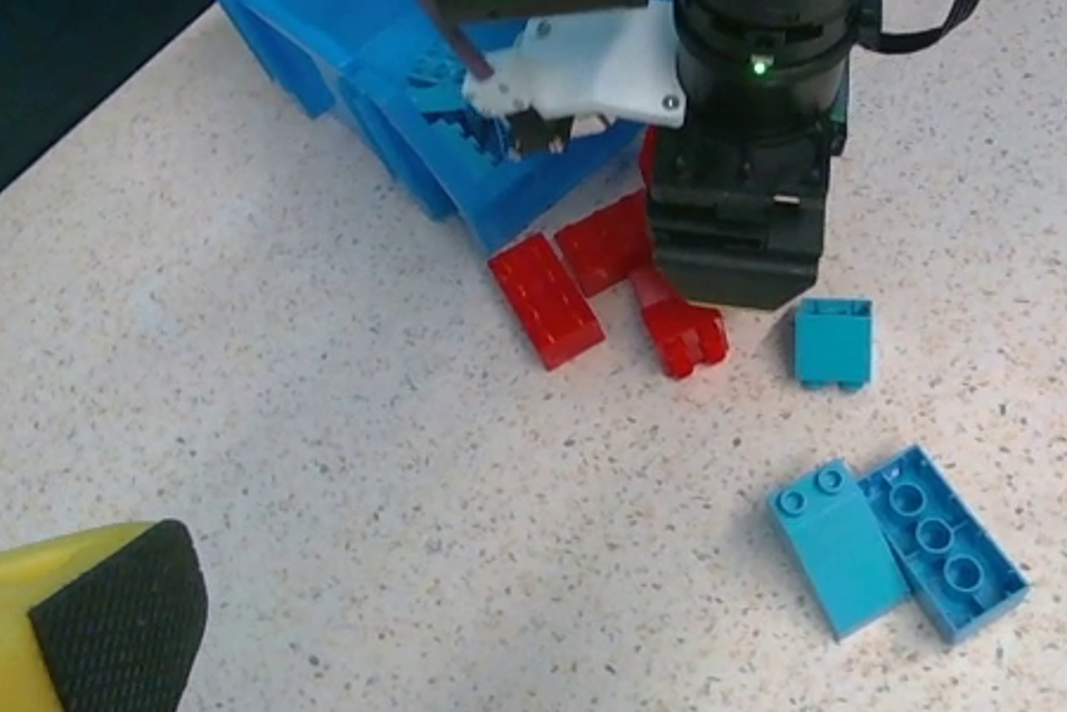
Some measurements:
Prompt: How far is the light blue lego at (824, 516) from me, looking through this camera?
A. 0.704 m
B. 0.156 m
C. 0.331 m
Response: C.

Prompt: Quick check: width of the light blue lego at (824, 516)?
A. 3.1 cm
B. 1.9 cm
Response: A.

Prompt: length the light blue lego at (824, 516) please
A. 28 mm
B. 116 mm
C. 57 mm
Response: C.

